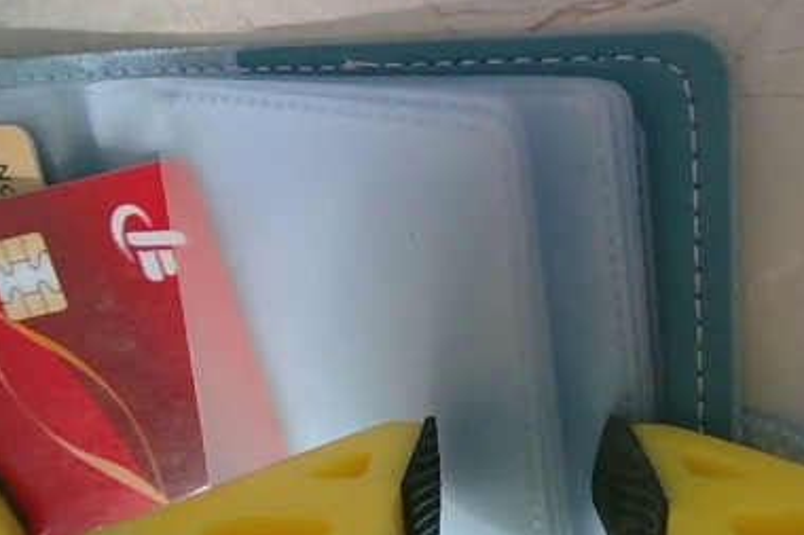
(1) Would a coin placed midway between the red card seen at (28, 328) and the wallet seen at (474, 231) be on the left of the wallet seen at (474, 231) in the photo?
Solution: yes
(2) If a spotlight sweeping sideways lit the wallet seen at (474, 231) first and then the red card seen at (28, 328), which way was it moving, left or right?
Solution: left
